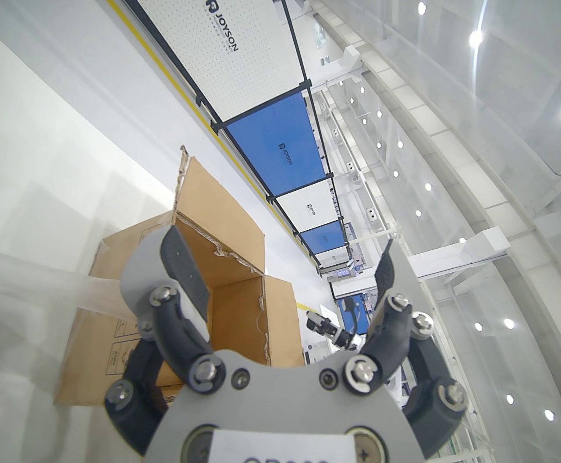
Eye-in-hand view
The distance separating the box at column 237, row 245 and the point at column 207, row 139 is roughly 2.08 meters.
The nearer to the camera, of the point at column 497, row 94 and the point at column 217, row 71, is the point at column 217, row 71.
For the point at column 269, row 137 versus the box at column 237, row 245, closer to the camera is the box at column 237, row 245.
